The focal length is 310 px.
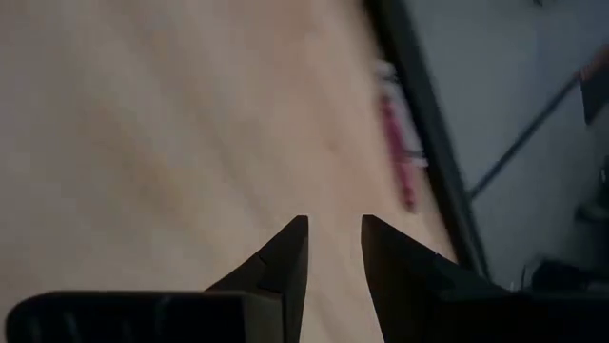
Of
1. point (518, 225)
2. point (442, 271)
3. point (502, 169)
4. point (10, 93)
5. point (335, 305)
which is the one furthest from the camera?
point (518, 225)

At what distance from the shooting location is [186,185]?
0.154 meters

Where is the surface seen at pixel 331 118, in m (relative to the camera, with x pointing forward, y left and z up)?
(0.196, -0.015, 0.034)

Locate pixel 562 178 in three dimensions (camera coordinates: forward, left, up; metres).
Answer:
(2.449, -2.040, -0.049)

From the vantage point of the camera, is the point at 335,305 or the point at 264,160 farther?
the point at 335,305

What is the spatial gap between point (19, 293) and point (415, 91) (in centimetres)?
23.4

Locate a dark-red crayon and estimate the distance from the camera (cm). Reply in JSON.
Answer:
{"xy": [398, 151], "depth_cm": 22.7}

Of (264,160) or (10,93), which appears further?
(264,160)

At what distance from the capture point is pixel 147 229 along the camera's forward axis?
14.6cm

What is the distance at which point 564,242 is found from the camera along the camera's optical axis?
100.87 inches

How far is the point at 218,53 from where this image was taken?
15.6 cm

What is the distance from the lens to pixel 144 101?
14.1cm

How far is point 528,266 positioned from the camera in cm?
224.9

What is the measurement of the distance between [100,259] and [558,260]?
126.81 inches

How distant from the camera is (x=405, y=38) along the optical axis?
7.94 inches

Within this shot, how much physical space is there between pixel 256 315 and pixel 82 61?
14.0 cm

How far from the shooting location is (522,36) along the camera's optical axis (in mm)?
1934

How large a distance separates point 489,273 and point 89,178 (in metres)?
0.318
